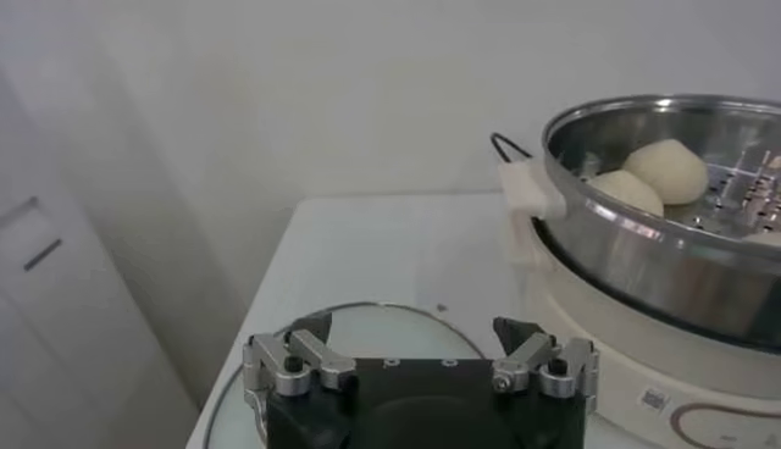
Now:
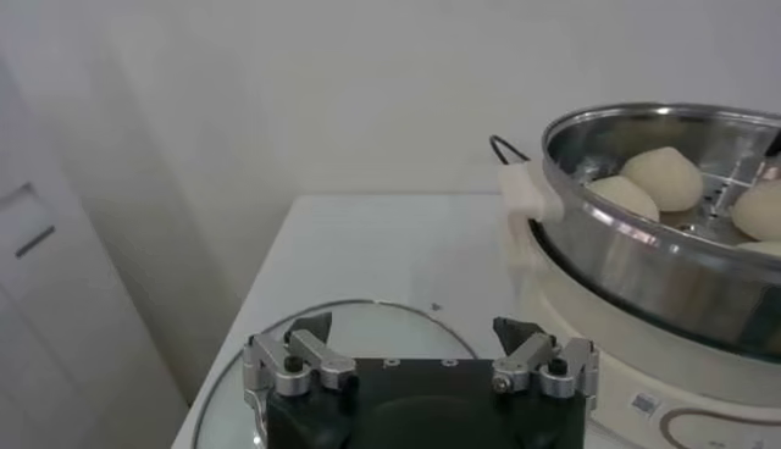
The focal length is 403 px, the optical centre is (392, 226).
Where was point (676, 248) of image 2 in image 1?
[681, 242]
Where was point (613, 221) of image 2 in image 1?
[616, 217]
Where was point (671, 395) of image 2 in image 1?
[681, 391]
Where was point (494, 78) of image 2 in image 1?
[493, 75]
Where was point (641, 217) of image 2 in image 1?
[644, 212]
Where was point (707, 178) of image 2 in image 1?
[711, 169]
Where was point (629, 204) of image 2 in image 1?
[631, 199]
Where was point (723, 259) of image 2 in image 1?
[729, 252]
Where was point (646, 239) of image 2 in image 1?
[650, 234]
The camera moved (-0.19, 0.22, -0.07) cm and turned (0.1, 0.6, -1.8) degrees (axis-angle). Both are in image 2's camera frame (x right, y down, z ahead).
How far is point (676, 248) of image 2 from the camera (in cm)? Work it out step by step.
In image 1: (681, 242)
Lens distortion: small
Without the rotation = (681, 242) rotated by (-0.1, -0.6, 1.8) degrees = (674, 252)
Shift in y = 252 - 248 = 4 px, too small to triangulate
Depth by eye ≈ 23.8 cm
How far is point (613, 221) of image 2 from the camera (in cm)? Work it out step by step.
In image 1: (616, 217)
Lens distortion: small
Without the rotation = (616, 217) rotated by (-0.1, -0.6, 1.8) degrees = (611, 225)
Shift in y = 225 - 221 = 4 px, too small to triangulate
Depth by eye ≈ 26.5 cm
